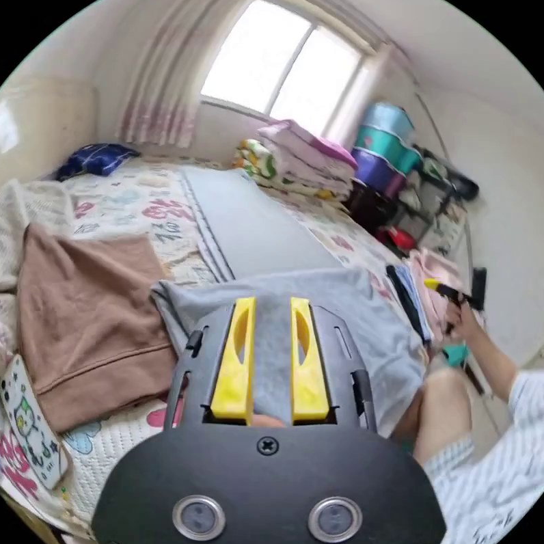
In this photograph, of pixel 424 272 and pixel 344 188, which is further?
pixel 344 188

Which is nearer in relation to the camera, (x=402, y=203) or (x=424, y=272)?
(x=424, y=272)

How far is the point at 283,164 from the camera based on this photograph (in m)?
1.542

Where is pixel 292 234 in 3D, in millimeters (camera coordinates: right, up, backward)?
(100, 191, -950)

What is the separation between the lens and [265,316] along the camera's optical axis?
1.551 feet

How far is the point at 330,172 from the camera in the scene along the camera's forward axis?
1755mm

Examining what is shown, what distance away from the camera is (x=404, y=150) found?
202.6 centimetres

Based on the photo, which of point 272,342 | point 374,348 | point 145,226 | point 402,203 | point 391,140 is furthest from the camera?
point 402,203

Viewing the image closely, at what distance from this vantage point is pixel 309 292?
613 millimetres

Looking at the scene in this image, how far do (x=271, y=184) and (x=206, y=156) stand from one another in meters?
0.992

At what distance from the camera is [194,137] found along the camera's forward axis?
5.760ft

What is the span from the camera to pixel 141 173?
3.562 feet

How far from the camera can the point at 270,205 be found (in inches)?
48.76

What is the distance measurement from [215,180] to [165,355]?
1.362 meters

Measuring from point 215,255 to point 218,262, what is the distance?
0.041 metres

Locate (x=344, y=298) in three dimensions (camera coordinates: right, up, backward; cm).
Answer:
(26.8, -9.3, -67.0)

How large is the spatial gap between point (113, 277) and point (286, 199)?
1491mm

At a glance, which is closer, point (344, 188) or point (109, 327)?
point (109, 327)

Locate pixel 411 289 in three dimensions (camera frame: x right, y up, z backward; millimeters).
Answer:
(750, -74, -866)

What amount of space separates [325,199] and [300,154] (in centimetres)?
60.1

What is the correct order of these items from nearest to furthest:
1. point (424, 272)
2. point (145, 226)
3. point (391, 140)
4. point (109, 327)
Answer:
1. point (109, 327)
2. point (145, 226)
3. point (424, 272)
4. point (391, 140)

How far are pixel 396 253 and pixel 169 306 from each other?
8.828 ft

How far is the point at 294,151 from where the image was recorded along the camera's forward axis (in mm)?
1537
